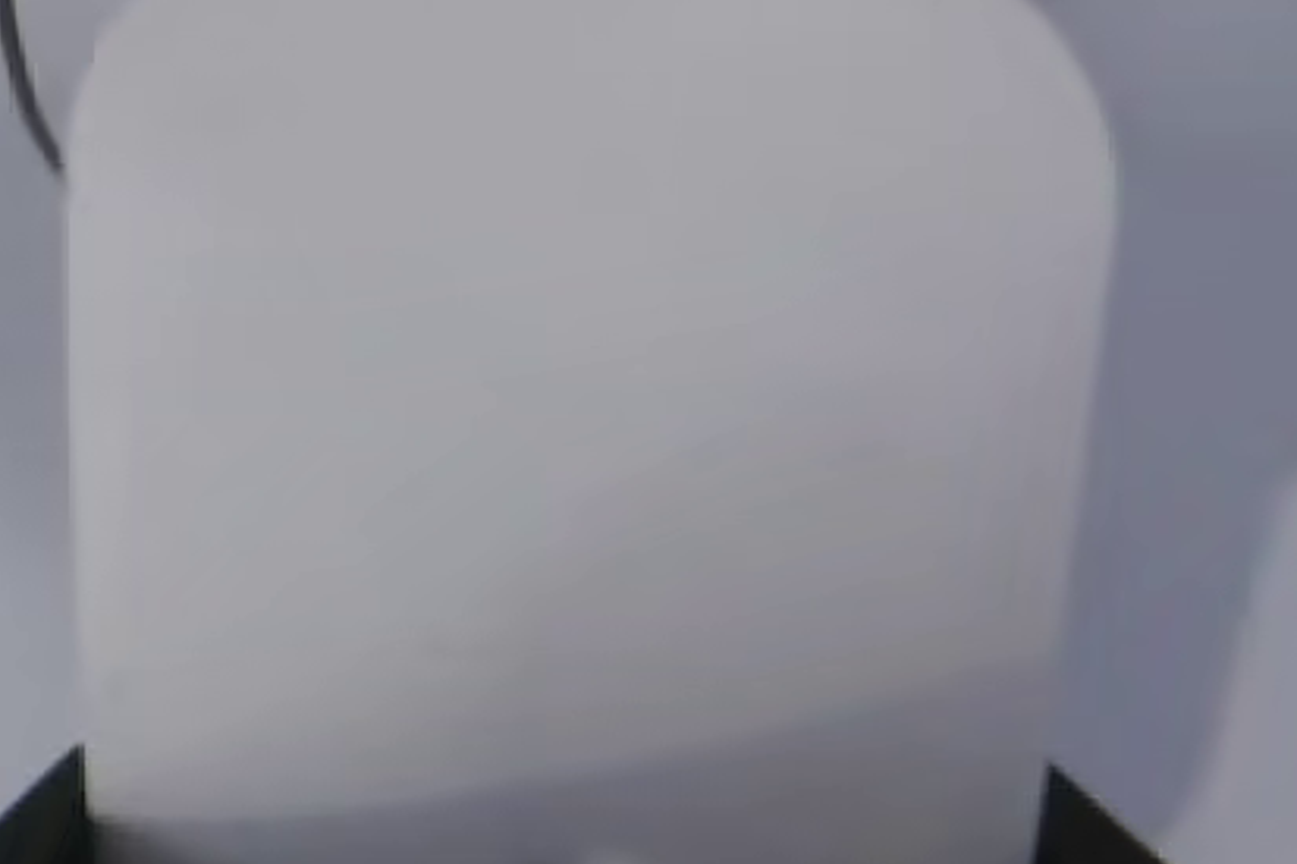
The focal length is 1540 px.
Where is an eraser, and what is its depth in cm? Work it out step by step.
Location: (579, 441)
Endpoints: (80, 618), (1059, 618)
Span in the image = 1059 - 80 = 979 px
True span ≈ 6.2 cm
Depth = focal length * true span / span in the image = 1540 * 6.2 / 979 = 9.8 cm
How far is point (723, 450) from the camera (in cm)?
9.4
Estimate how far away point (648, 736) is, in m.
0.099
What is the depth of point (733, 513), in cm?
9.5
